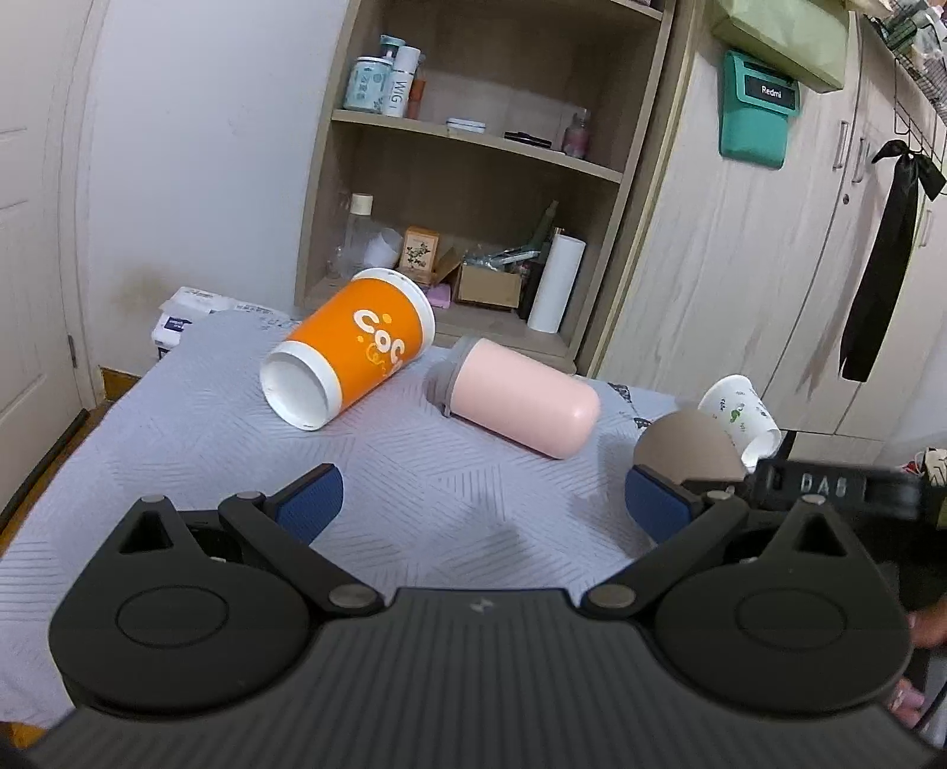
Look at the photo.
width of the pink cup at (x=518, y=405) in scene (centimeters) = 6.2
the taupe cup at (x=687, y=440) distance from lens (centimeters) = 27.6
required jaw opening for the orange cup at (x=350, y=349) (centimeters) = 6.9
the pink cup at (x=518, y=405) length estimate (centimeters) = 12.4
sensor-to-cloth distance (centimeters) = 24.4
